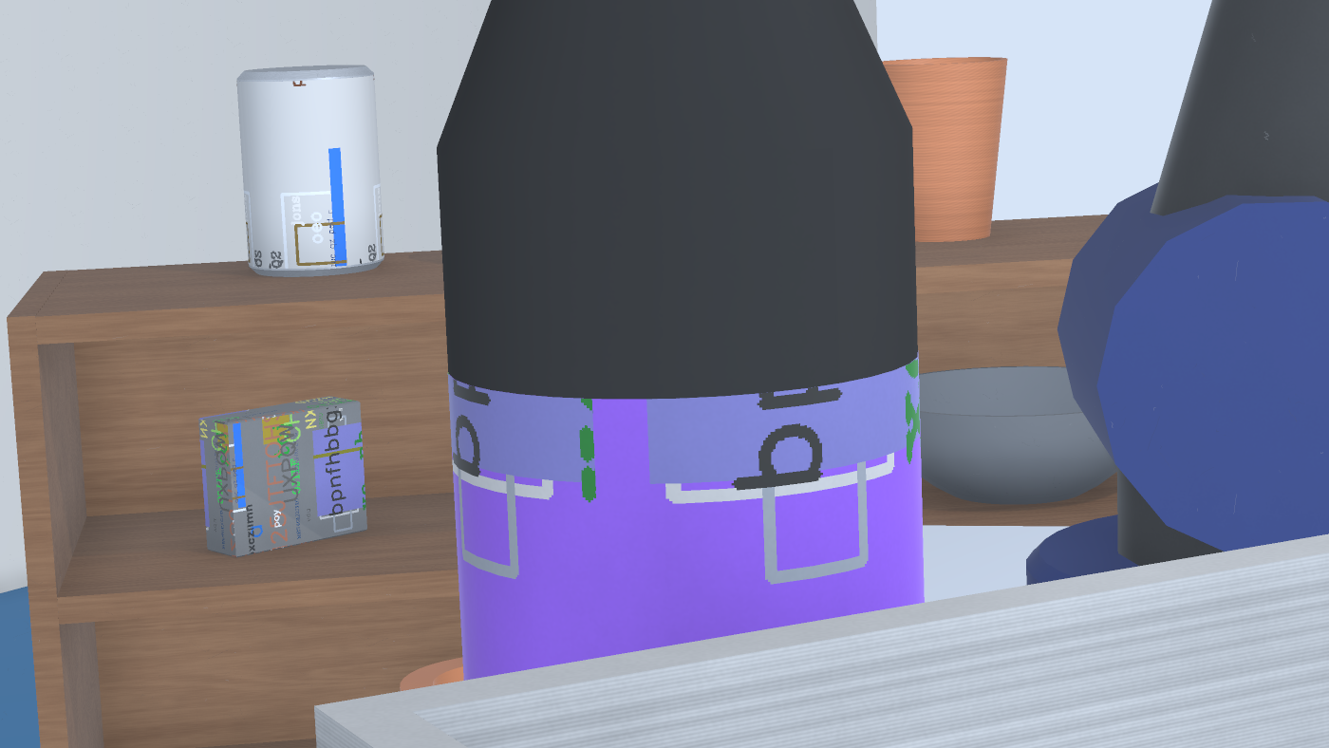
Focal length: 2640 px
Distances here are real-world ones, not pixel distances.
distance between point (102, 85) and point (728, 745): 3715 millimetres
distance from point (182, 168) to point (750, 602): 3782 millimetres
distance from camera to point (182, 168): 4085 millimetres
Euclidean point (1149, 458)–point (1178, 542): 40 millimetres
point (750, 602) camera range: 396 millimetres
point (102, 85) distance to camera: 3946 millimetres
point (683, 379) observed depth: 390 millimetres
